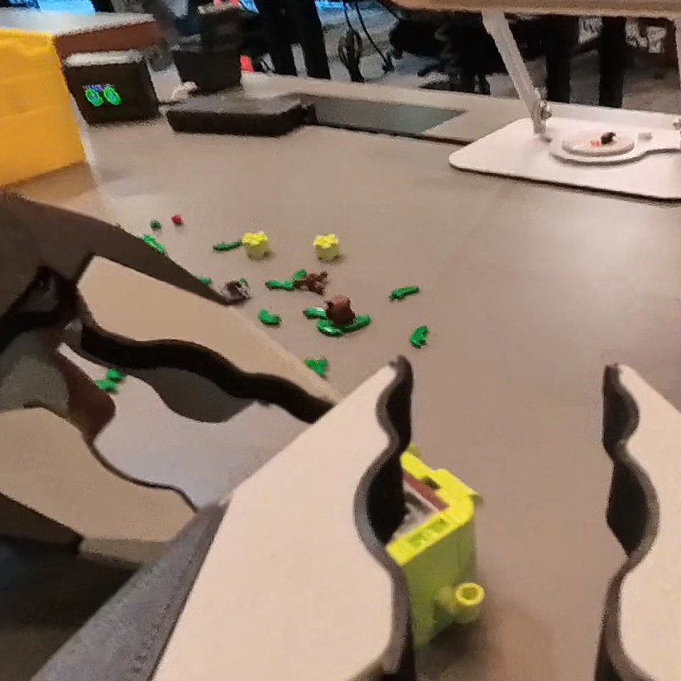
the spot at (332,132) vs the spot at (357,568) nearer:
The spot at (357,568)
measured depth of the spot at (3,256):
22cm
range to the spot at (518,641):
19cm
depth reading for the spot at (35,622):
24cm
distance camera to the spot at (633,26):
415cm
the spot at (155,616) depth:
8cm
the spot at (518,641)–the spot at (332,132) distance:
62cm
